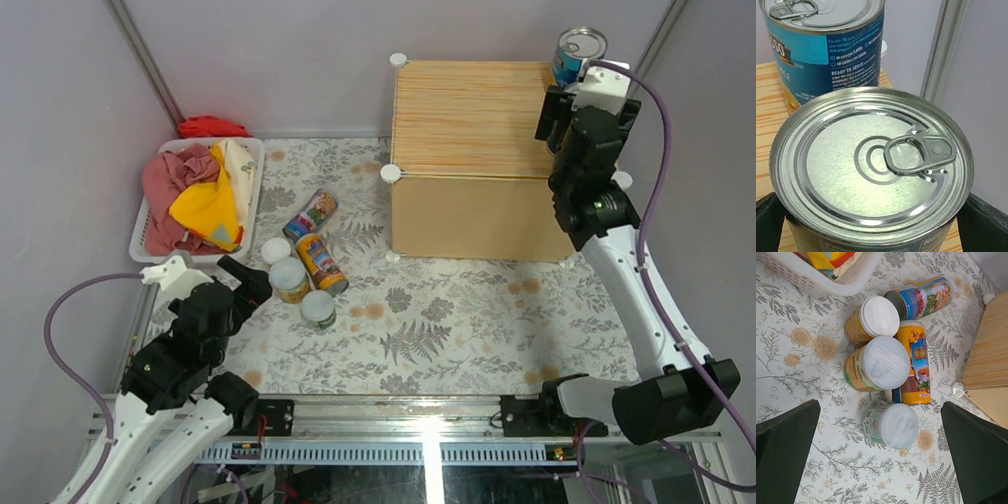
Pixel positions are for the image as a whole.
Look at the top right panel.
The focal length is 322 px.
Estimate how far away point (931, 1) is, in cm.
50.5
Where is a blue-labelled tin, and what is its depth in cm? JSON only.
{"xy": [822, 20], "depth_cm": 20.7}
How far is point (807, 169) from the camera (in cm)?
12.8
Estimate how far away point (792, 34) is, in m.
0.196
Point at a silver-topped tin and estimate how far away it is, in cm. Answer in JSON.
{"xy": [871, 174], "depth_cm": 12.9}
